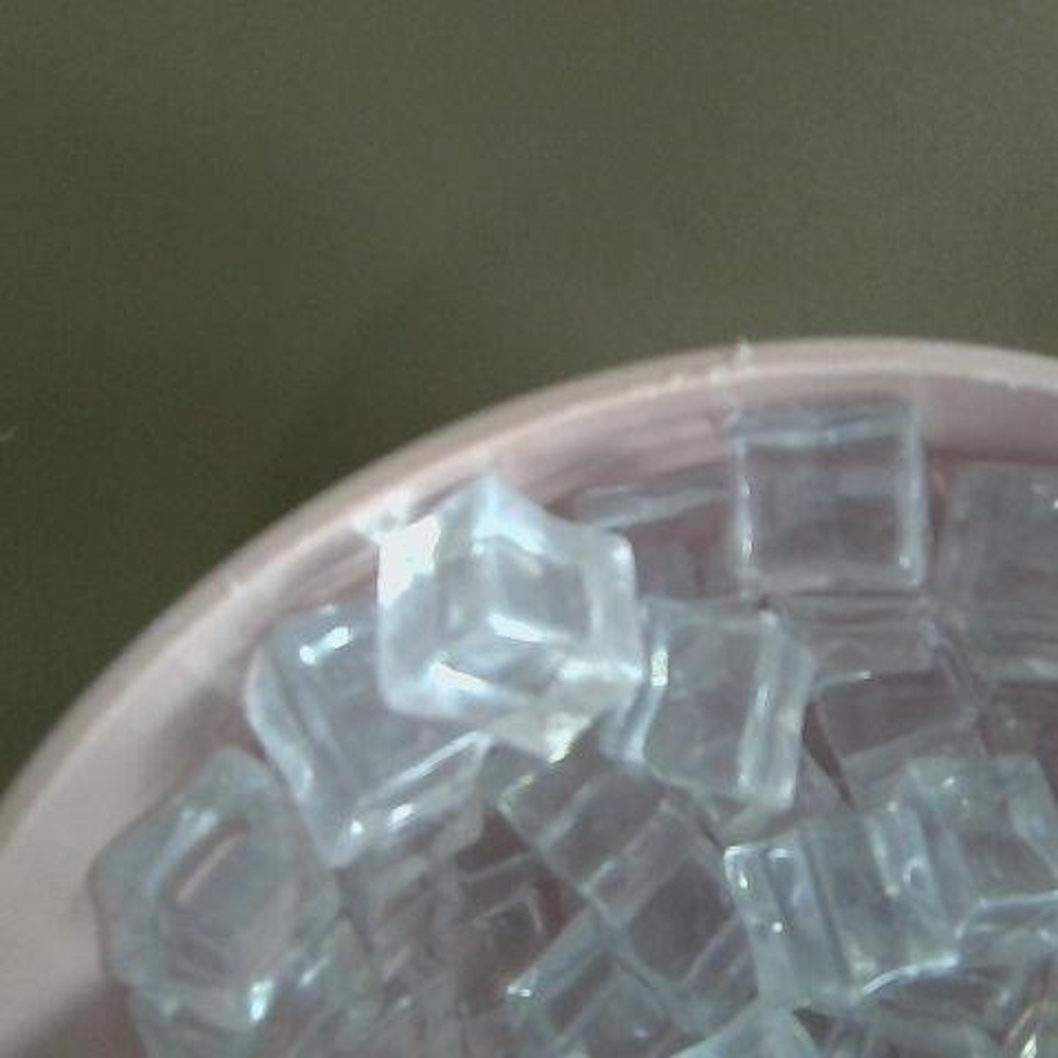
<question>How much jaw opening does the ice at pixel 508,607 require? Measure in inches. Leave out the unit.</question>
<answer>1.3</answer>
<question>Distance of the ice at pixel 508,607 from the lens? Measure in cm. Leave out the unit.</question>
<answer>11.6</answer>
